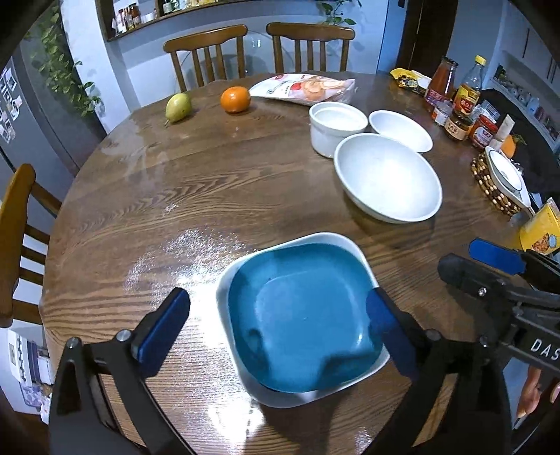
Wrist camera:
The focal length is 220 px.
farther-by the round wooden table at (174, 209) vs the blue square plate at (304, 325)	8.5 cm
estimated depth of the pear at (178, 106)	35.1 cm
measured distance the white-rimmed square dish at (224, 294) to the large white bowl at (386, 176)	25.6 cm
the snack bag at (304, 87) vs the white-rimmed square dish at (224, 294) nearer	the white-rimmed square dish
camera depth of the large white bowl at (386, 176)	27.1 cm
